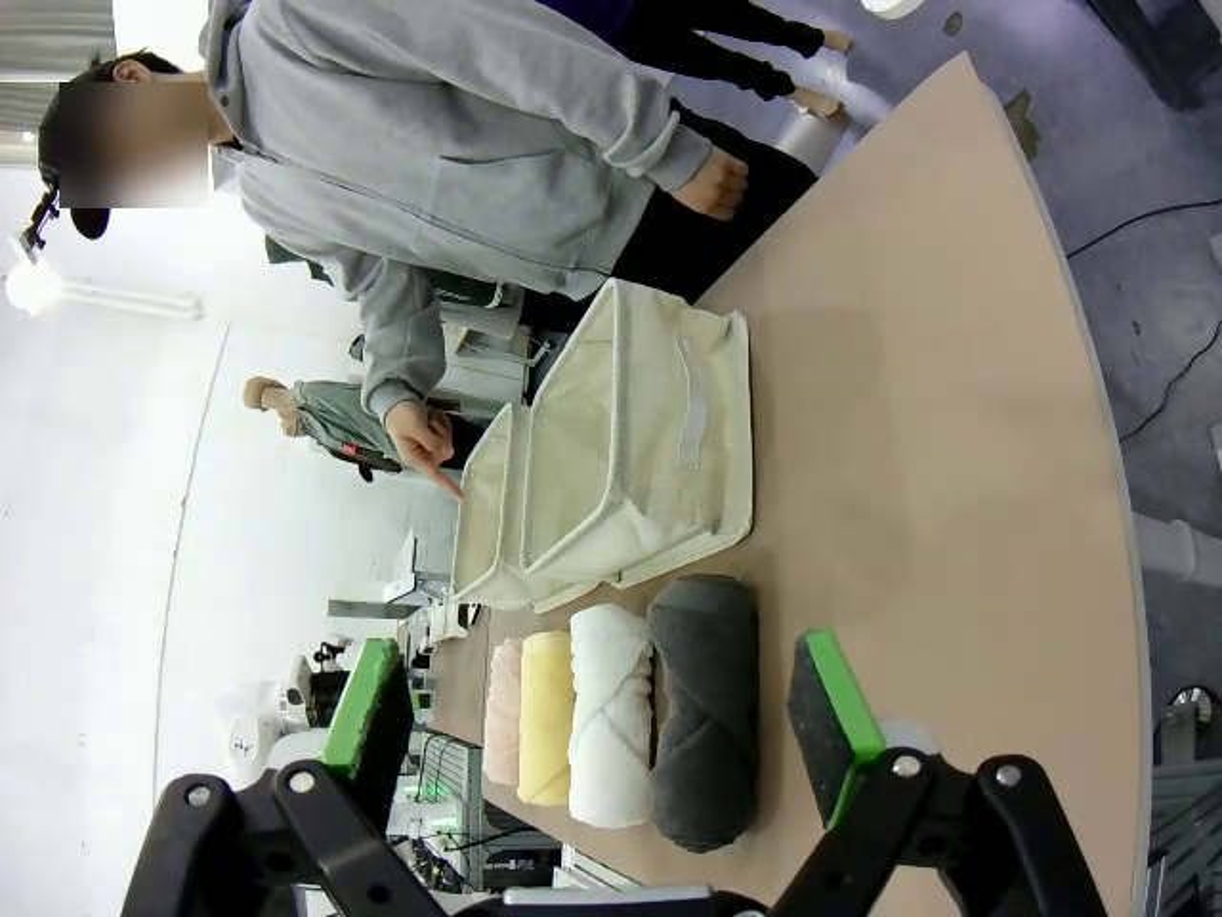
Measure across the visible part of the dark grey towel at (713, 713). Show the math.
Real size ≈ 6.7 cm
Edges: (669, 713), (757, 713)
Size in pixels = 757 - 669 = 88 px
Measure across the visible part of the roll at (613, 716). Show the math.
Real size ≈ 7.5 cm
Edges: (574, 715), (652, 717)
Size in pixels = sqrt((652 - 574)^2 + (717 - 715)^2) = 78 px
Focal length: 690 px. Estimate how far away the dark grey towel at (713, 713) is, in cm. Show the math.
Depth = focal length * real size / size in pixels = 690 * 6.7 / 88 = 52.5 cm
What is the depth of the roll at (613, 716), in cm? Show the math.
Depth = focal length * real size / size in pixels = 690 * 7.5 / 78 = 66.3 cm
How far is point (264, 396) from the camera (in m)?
2.632
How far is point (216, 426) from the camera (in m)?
5.384
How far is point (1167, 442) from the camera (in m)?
0.918
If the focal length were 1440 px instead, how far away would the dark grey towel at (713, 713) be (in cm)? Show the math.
Depth = focal length * real size / size in pixels = 1440 * 6.7 / 88 = 109.6 cm
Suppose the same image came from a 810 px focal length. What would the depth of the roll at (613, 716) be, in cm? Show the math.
Depth = focal length * real size / size in pixels = 810 * 7.5 / 78 = 77.9 cm
